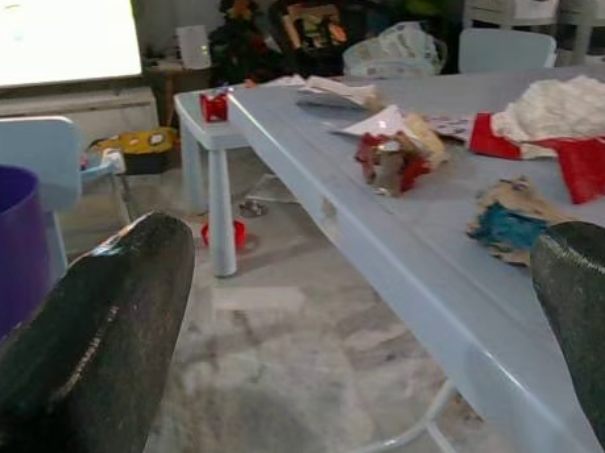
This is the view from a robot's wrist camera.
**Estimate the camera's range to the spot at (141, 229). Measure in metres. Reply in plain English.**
Looking through the camera, the spot at (141, 229) is about 0.091 metres away.

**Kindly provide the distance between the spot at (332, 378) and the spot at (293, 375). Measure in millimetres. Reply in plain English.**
The spot at (332, 378) and the spot at (293, 375) sit about 93 millimetres from each other.

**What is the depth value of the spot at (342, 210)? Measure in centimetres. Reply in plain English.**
From the lens, the spot at (342, 210) is about 42.2 centimetres away.

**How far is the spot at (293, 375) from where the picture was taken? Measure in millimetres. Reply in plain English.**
From the lens, the spot at (293, 375) is about 1269 millimetres away.

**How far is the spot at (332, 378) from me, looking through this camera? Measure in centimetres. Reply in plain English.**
The spot at (332, 378) is at a depth of 125.5 centimetres.

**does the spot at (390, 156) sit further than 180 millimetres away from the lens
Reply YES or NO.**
YES

